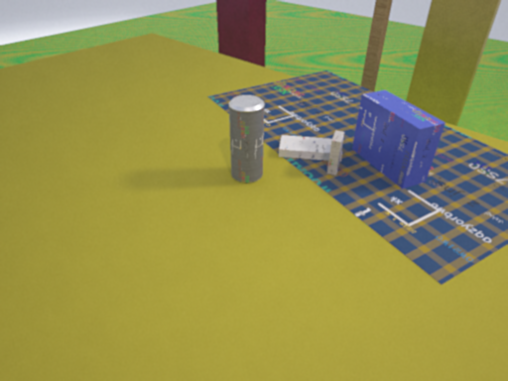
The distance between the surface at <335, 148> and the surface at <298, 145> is 9.4 cm.
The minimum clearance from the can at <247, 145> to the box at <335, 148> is 10.9 cm.
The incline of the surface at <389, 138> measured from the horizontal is 90°.
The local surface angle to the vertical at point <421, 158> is 0°.
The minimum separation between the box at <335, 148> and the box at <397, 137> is 5.2 cm.
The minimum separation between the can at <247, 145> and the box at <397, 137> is 18.7 cm.
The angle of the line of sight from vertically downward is 53°.
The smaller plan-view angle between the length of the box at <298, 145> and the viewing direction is 82°.
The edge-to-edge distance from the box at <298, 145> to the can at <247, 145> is 5.5 cm.
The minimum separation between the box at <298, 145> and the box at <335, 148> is 0.7 cm.
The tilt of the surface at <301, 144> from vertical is 90°.
